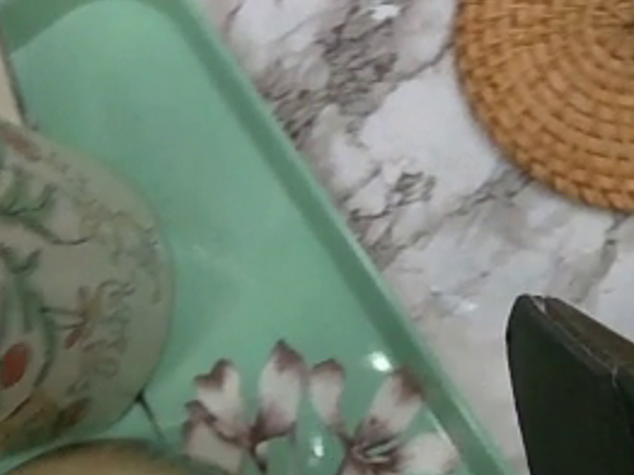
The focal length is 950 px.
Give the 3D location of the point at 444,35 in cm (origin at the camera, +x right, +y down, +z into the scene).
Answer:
(4.0, -6.4, 30.1)

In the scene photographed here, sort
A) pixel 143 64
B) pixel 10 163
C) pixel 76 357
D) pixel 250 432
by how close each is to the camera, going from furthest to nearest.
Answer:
pixel 143 64, pixel 250 432, pixel 76 357, pixel 10 163

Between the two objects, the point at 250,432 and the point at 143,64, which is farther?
the point at 143,64

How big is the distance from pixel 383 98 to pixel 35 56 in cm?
12.5

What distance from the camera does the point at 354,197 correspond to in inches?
11.89

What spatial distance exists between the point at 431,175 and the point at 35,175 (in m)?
0.123

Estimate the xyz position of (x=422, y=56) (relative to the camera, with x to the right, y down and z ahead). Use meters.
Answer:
(0.033, -0.058, 0.302)

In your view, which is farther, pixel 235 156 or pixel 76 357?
pixel 235 156

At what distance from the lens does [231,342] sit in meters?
0.302

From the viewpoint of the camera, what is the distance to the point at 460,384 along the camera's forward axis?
0.947ft

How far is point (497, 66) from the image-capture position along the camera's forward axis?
0.291 m

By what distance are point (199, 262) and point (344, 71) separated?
0.078m

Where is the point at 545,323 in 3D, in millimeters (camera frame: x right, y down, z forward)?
(32, 12, 134)

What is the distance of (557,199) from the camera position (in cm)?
28.8

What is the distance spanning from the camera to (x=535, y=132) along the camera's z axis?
0.938 ft

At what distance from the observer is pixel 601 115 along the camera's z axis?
0.282 m

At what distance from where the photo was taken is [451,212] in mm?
295

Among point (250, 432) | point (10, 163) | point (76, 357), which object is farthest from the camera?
point (250, 432)

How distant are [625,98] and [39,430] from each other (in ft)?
0.628

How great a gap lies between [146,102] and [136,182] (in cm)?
2.7

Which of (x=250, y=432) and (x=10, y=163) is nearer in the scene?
(x=10, y=163)

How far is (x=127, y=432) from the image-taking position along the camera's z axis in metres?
0.306

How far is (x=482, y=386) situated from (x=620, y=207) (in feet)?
0.218
